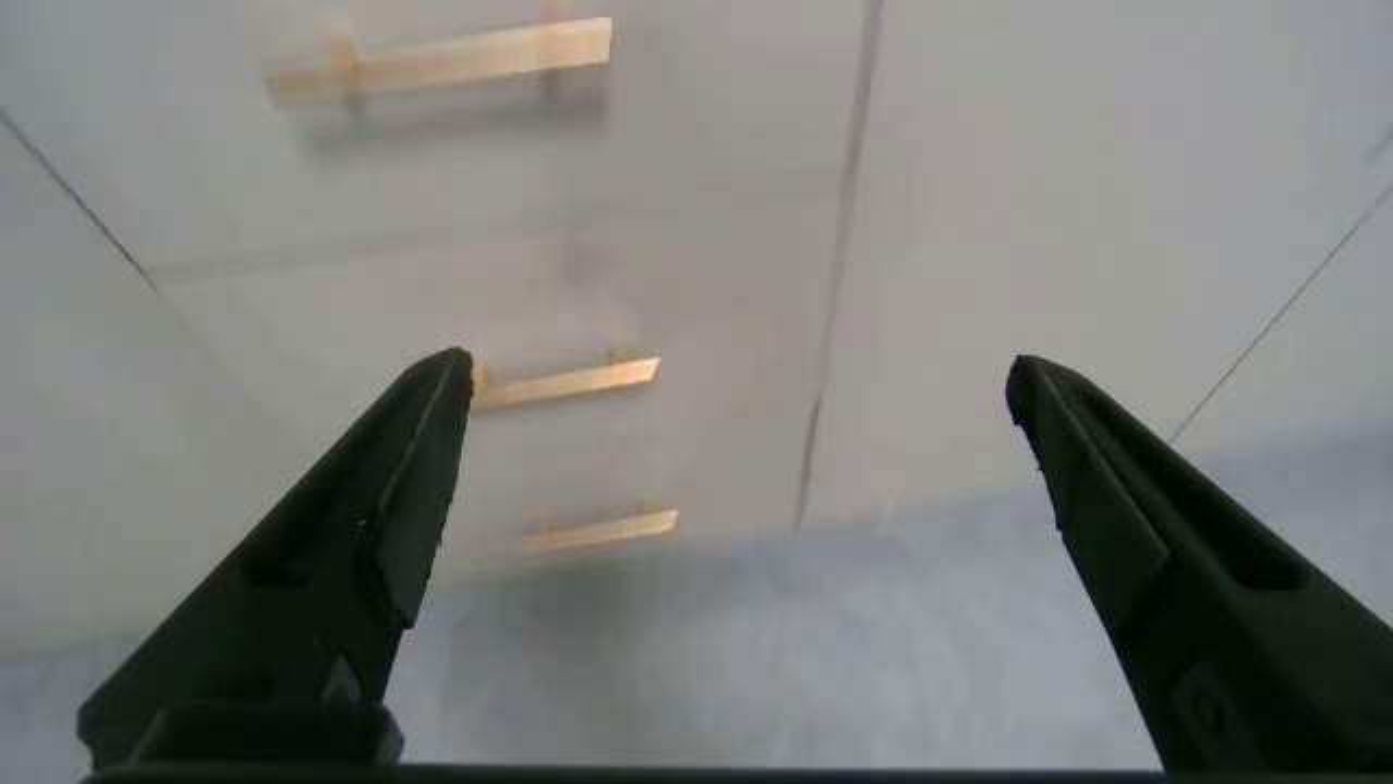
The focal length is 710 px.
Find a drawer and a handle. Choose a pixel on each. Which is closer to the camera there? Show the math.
Drawer: pixel (699, 286), depth ≈ 50.8 cm
Handle: pixel (562, 44), depth ≈ 34.9 cm
Depths: 34.9 < 50.8
Closer: handle
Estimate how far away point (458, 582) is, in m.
0.85
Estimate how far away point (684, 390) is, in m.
0.60
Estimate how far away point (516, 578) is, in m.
0.85
